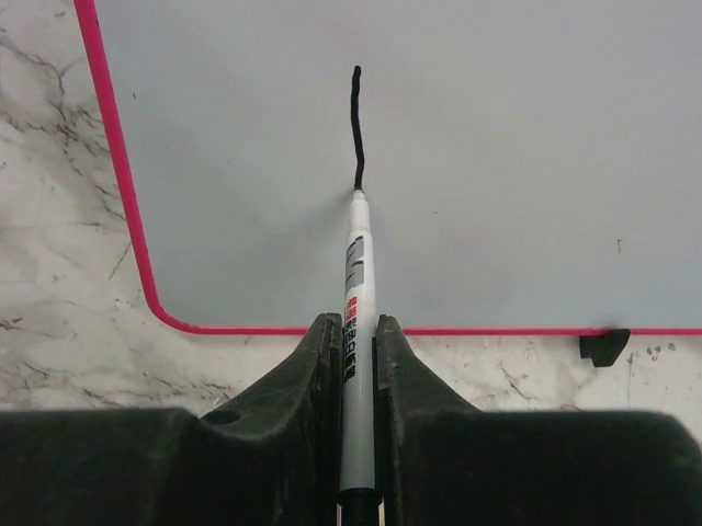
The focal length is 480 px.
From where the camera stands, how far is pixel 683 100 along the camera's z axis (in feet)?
0.613

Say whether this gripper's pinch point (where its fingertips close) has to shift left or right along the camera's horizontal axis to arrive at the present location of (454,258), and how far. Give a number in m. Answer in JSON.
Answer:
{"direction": "right", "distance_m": 0.048}

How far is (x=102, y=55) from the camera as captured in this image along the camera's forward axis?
16.5cm

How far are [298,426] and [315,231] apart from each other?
0.515 feet

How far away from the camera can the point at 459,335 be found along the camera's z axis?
11.75 inches

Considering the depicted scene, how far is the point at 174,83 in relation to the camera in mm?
173

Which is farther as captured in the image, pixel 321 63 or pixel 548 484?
pixel 321 63

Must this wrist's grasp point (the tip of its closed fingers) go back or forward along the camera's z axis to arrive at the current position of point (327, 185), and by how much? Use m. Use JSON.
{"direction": "forward", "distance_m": 0.056}

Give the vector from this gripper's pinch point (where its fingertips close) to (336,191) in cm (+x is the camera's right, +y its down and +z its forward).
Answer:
(-1.0, -5.1, 5.7)

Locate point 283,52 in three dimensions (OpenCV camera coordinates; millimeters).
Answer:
(-23, -74, 167)

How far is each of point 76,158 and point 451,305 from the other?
9.18 inches

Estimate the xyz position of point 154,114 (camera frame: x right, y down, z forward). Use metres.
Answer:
(-0.072, -0.055, 0.179)

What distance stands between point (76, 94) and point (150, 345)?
0.158 metres

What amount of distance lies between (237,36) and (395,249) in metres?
0.114

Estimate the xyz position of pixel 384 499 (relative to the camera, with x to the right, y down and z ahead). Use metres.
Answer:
(0.006, 0.044, 0.088)

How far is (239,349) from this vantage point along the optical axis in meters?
0.279

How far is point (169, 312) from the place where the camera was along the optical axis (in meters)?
0.245

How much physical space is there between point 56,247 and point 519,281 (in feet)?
0.844

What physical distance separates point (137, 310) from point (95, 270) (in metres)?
0.033

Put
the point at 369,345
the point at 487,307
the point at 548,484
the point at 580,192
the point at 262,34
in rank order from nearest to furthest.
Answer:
1. the point at 548,484
2. the point at 369,345
3. the point at 262,34
4. the point at 580,192
5. the point at 487,307

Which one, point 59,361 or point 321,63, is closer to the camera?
point 321,63

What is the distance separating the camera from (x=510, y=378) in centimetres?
29.8

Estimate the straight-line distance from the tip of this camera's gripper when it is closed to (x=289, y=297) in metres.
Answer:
0.102

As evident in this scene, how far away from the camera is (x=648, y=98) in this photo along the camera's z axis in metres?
0.186

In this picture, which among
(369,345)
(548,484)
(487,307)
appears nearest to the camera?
(548,484)

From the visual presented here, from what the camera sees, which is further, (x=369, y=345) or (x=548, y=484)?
(x=369, y=345)

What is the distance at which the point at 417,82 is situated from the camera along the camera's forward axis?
177mm
